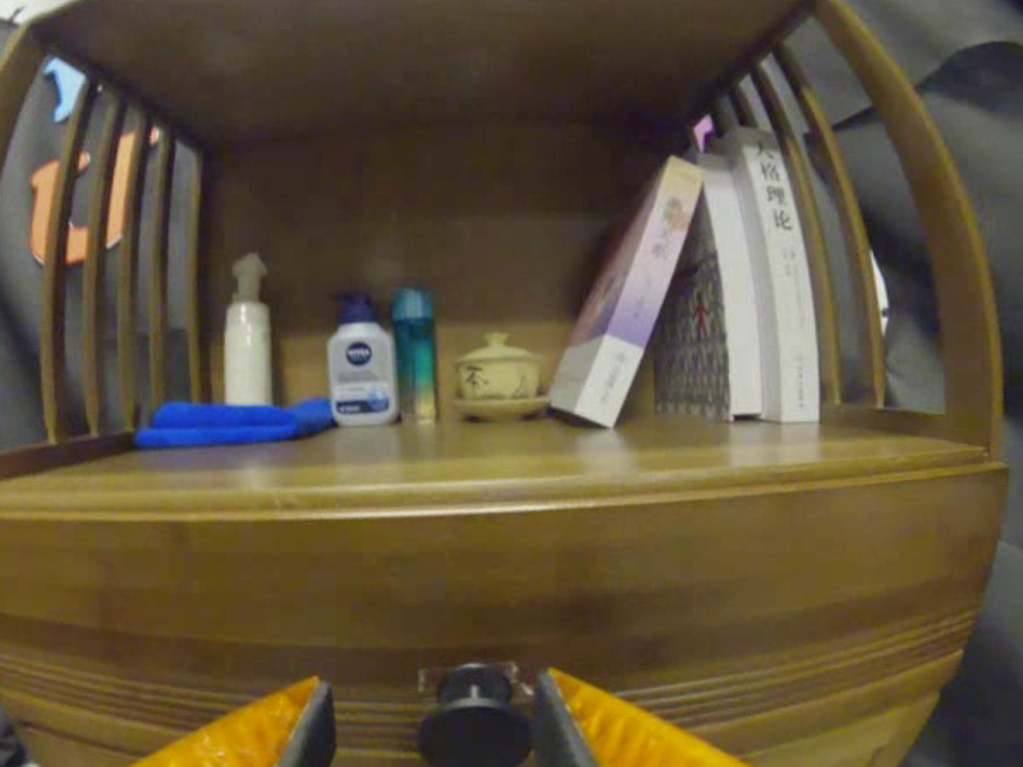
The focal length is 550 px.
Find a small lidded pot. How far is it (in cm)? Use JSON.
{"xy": [501, 370], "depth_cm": 43.4}
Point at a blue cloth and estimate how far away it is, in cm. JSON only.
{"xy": [229, 425], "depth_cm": 39.4}
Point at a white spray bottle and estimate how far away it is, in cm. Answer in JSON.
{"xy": [246, 334], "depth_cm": 48.0}
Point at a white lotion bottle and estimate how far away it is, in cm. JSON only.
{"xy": [361, 374], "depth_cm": 48.2}
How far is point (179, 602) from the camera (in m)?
0.188
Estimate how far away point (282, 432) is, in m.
0.387
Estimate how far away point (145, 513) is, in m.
0.187
